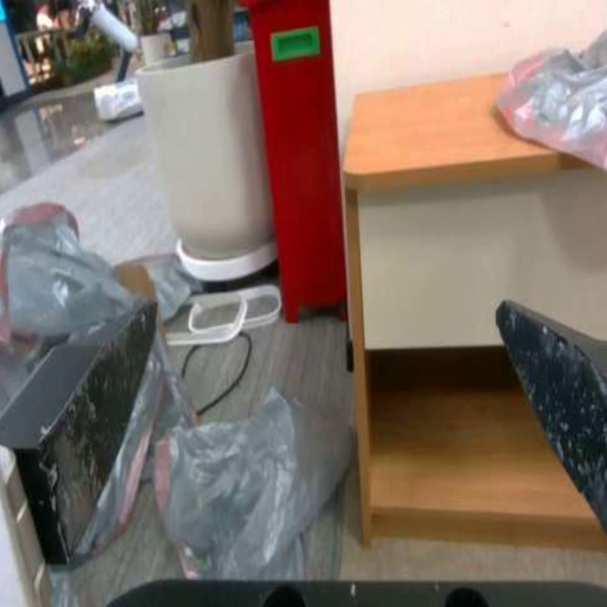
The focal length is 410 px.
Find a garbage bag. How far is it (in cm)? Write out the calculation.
Position in the image: (242, 487)
Opposite edges: (154, 481), (335, 486)
Span in pixels = sqrt((335 - 154)^2 + (486 - 481)^2) = 181 px
Real span: about 28.8 cm
Distance = focal length * real span / span in pixels = 410 * 28.8 / 181 = 65.2 cm
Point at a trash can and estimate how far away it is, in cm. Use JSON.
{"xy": [289, 28], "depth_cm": 81.2}
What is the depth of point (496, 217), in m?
0.391
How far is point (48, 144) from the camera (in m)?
3.529
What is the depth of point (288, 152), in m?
0.903
